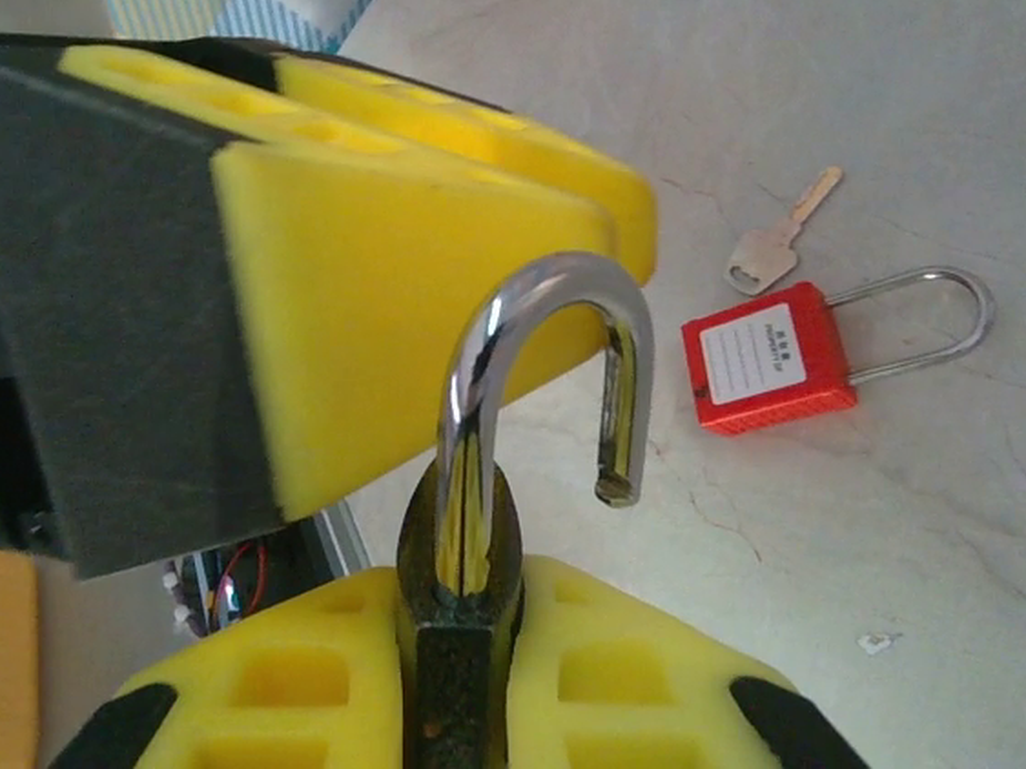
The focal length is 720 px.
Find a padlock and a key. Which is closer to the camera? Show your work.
Padlock: pixel (768, 363), depth ≈ 22.7 cm
Key: pixel (764, 257), depth ≈ 25.9 cm
Depths: 22.7 < 25.9
Answer: padlock
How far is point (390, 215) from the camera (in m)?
0.061
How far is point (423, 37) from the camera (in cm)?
47.3
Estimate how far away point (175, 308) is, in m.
0.063
